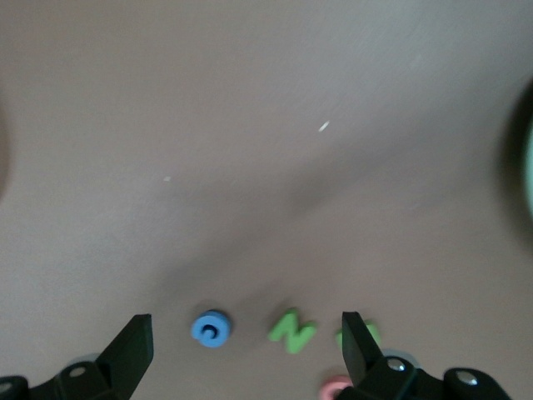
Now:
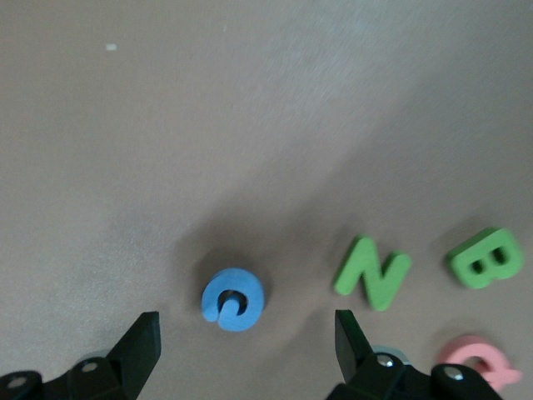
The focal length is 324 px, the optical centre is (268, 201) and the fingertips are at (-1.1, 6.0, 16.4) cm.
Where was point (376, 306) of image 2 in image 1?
[290, 350]
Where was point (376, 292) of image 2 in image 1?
[292, 343]
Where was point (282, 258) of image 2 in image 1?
[243, 313]
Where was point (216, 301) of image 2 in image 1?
[200, 329]
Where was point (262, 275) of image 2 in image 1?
[230, 320]
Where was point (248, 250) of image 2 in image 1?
[225, 304]
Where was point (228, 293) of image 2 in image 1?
[208, 326]
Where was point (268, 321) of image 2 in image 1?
[228, 345]
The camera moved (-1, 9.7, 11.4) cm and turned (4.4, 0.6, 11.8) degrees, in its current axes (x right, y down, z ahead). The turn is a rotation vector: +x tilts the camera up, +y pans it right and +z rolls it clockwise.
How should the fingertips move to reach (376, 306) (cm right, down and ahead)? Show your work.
Same point in image 1: (290, 350)
Lens distortion: small
Corrected for the turn = (290, 350) rotated by (-4.4, -0.6, -11.8) degrees = (321, 373)
Parallax in y = 373 - 306 = 67 px
Pixels from centre = 373 - 201 = 172 px
Depth = (focal length * move down - pixels from centre * move ahead) / parallax = (324 * 9.7 - 172 * 11.4) / 67 = (3142.8 - 1960.8) / 67 = 1182 / 67 = 17.6 cm
Right of the camera = (x - centre x) * depth / focal length = (376 - 268) * 17.6 / 324 = 5.9 cm
Down from the camera = (y - centre y) * depth / focal length = (306 - 201) * 17.6 / 324 = 5.7 cm
Offset = (right, down, depth) - fingertips = (5.9, 5.7, 17.6) - (-1.1, 6.0, 16.4) = (7.0, -0.3, 1.2) cm
Between the fingers? no
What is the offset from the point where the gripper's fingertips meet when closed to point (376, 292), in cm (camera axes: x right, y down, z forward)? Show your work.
Same point in image 1: (292, 343)
Lens distortion: small
Corrected for the turn = (292, 343) rotated by (-4.4, -0.6, -11.8) degrees = (322, 365)
Parallax in y = 365 - 292 = 73 px
Pixels from centre = 365 - 201 = 164 px
Depth = (focal length * move down - pixels from centre * move ahead) / parallax = (324 * 9.7 - 164 * 11.4) / 73 = (3142.8 - 1869.6) / 73 = 1273.2 / 73 = 17.4 cm
Right of the camera = (x - centre x) * depth / focal length = (376 - 268) * 17.4 / 324 = 5.8 cm
Down from the camera = (y - centre y) * depth / focal length = (292 - 201) * 17.4 / 324 = 4.9 cm
Offset = (right, down, depth) - fingertips = (5.8, 4.9, 17.4) - (-1.1, 6.0, 16.4) = (6.9, -1.1, 1.0) cm
Between the fingers? no
